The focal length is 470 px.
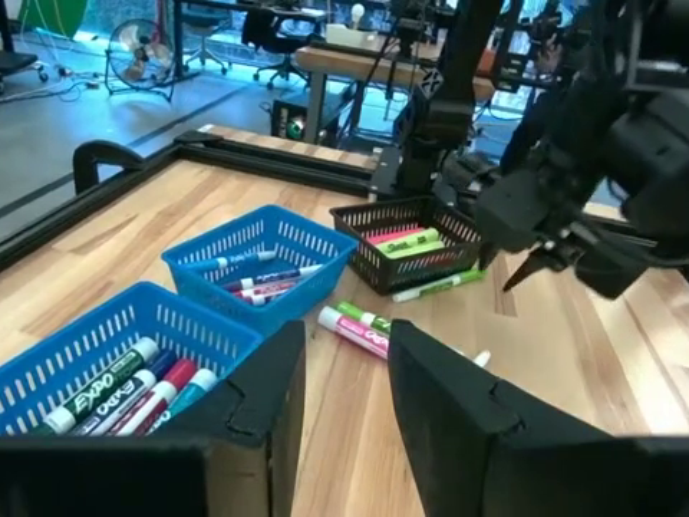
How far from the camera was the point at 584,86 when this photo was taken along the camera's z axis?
1.120 ft

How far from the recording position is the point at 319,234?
1.549 ft

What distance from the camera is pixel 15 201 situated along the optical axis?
7.059 ft

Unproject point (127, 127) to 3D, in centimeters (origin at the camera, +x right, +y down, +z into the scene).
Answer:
(-158.5, -95.5, 326.1)

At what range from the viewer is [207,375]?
1.069 feet

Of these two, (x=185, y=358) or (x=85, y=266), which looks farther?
(x=85, y=266)

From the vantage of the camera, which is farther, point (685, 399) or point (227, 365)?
point (685, 399)

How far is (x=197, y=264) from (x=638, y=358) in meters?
0.425

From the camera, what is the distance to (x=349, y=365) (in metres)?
0.390

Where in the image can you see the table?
(345, 366)

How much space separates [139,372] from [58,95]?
4.292m

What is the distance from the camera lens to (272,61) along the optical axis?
15.622ft

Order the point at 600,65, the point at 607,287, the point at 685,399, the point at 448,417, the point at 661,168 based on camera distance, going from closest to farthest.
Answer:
the point at 448,417, the point at 661,168, the point at 600,65, the point at 607,287, the point at 685,399

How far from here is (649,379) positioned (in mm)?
439

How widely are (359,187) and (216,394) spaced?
633 millimetres

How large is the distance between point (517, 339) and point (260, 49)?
15.258 feet

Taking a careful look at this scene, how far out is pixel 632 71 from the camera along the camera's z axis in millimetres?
303

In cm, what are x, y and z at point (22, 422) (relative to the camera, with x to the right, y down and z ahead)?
(-19.9, 10.1, 26.8)
